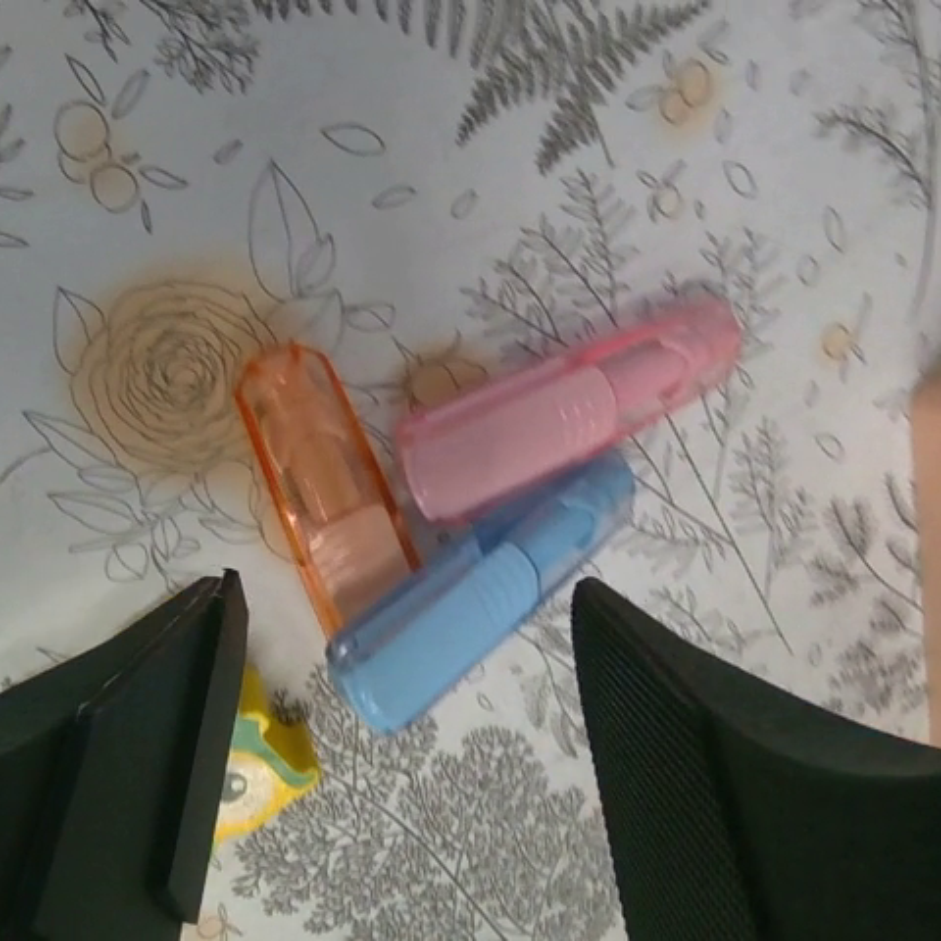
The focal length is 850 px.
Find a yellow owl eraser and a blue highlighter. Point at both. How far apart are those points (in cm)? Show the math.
Yellow owl eraser: pixel (269, 759), depth ≈ 18.6 cm
Blue highlighter: pixel (420, 638), depth ≈ 17.6 cm
Difference across the image ≈ 4.4 cm
Depth difference = 18.6 - 17.6 = 1.0 cm
Straight-line distance = sqrt(difference across the image^2 + depth difference^2) = sqrt(4.4^2 + 1.0^2) = 4.5 cm
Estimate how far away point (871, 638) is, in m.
0.26
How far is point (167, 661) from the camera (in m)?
0.10
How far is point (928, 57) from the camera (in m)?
0.20
